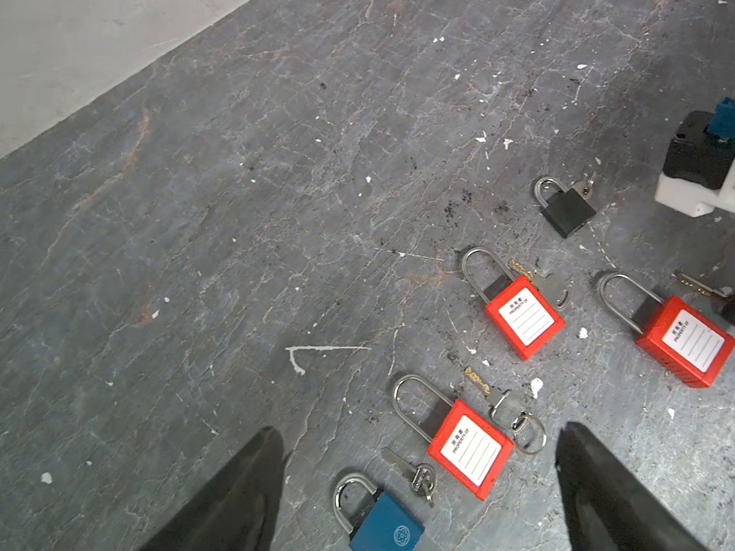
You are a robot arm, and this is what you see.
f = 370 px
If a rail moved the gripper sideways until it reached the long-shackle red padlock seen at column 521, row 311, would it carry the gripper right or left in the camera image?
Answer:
right
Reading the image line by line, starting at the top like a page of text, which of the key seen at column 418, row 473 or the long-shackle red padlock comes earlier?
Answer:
the long-shackle red padlock
